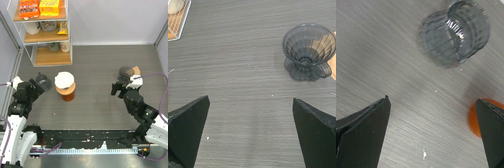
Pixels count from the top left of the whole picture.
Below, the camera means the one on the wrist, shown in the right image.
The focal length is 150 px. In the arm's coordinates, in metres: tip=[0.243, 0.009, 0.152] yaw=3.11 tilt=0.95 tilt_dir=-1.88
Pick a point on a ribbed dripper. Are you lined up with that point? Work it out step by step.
Ribbed dripper: at (454, 33)
Going straight down, the gripper lands at: (406, 96)
Offset right in the image ~ 0.096 m
Offset up in the image ~ 0.128 m
Image right, in the arm's axes = (cos(yaw), sin(yaw)) = (cos(3.11), sin(3.11)) = (-1.000, 0.032)
Image up, in the arm's axes = (-sin(yaw), cos(yaw)) = (-0.032, -1.000)
Move = offset right * image right + offset up * image up = 0.096 * (-1.000, 0.032) + 0.128 * (-0.032, -1.000) = (-0.100, -0.125) m
New position = tip + move = (0.243, 0.009) + (-0.100, -0.125) = (0.143, -0.116) m
Distance to move = sqrt((-0.100)**2 + (-0.125)**2) = 0.160 m
Lined up (within 0.02 m)? 0.160 >= 0.02, so no
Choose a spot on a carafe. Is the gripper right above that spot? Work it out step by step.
Carafe: at (439, 36)
Going straight down, the gripper lands at: (406, 96)
Offset right in the image ~ 0.036 m
Offset up in the image ~ 0.094 m
Image right, in the arm's axes = (cos(yaw), sin(yaw)) = (cos(3.11), sin(3.11)) = (-1.000, 0.032)
Image up, in the arm's axes = (-sin(yaw), cos(yaw)) = (-0.032, -1.000)
Move = offset right * image right + offset up * image up = 0.036 * (-1.000, 0.032) + 0.094 * (-0.032, -1.000) = (-0.039, -0.093) m
New position = tip + move = (0.243, 0.009) + (-0.039, -0.093) = (0.204, -0.084) m
Distance to move = sqrt((-0.039)**2 + (-0.093)**2) = 0.101 m
Lined up (within 0.02 m)? 0.101 >= 0.02, so no
